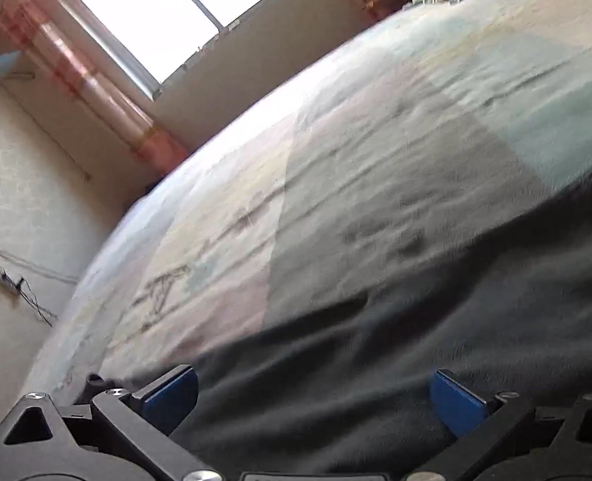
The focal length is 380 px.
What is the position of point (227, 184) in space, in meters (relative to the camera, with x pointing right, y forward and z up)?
(-0.137, 0.742, 0.113)

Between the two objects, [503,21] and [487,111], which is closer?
[487,111]

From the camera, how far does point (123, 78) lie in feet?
8.03

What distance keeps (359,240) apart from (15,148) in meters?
2.77

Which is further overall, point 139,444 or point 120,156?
point 120,156

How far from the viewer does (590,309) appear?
12.9 cm

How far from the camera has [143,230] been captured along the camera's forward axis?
1082 millimetres

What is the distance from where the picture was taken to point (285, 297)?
0.31 m

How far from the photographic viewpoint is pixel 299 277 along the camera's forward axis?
32.1 centimetres

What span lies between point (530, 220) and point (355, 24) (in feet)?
8.01

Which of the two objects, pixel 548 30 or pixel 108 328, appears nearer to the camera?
pixel 548 30

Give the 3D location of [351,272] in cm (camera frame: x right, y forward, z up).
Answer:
(4.1, 27.7, -2.4)

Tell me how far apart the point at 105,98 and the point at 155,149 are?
22.32 inches

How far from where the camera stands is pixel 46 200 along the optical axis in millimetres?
2147

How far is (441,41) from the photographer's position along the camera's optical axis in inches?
22.82

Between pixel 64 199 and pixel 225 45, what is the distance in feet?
4.98

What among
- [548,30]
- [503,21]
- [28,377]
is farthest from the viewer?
[28,377]

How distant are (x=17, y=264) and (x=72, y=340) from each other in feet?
4.74

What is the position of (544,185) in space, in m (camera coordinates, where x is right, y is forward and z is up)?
(0.160, 0.207, 0.041)

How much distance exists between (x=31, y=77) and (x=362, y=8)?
2504mm

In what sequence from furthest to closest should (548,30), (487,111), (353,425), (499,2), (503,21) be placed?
(499,2) > (503,21) > (548,30) > (487,111) > (353,425)

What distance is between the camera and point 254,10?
7.222 ft

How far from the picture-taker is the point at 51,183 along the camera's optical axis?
2249 millimetres
